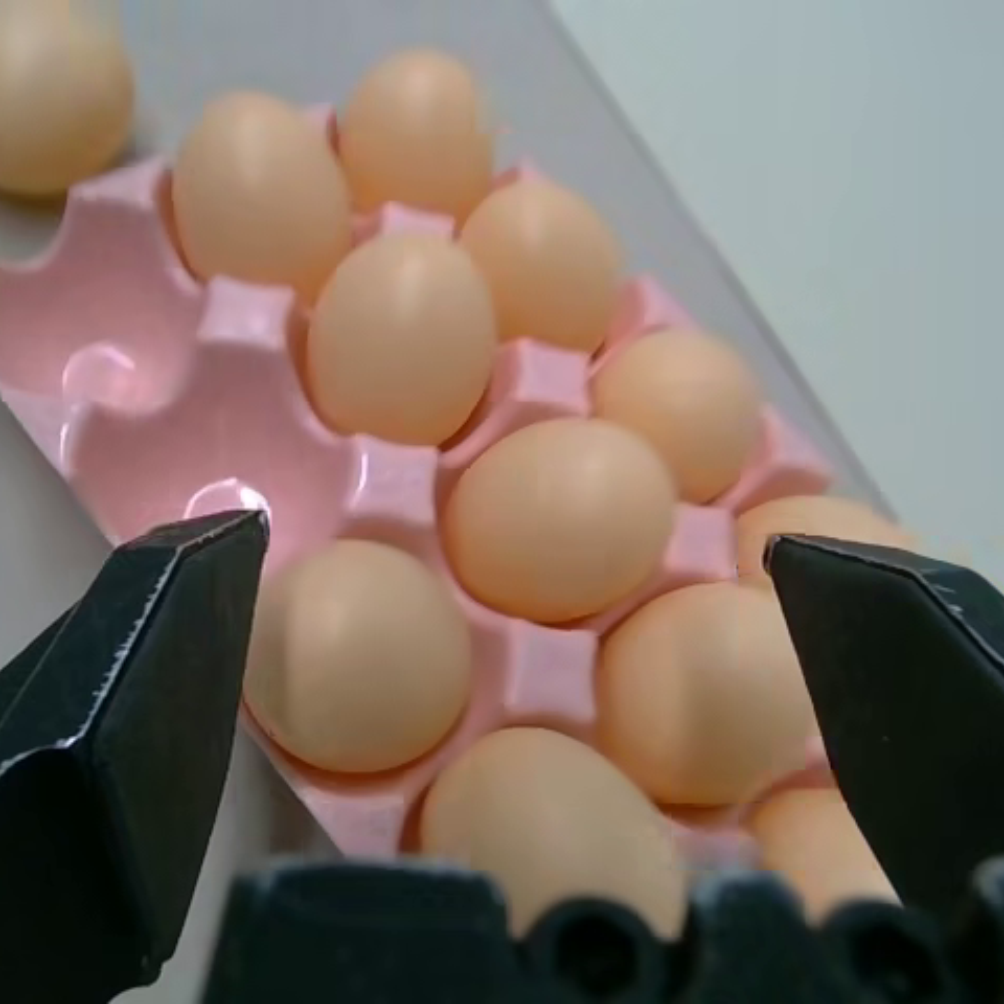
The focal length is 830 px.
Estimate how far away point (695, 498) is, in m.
0.178
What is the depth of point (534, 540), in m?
0.150
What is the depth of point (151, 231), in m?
0.170
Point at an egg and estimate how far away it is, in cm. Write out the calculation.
Position in the image: (356, 655)
Endpoints: (341, 773), (383, 545)
Apparent size = √((383 − 341)² + (773 − 545)²) = 232 px
Actual size ≈ 3.6 cm
Depth = focal length × actual size / apparent size = 830 × 3.6 / 232 = 12.9 cm
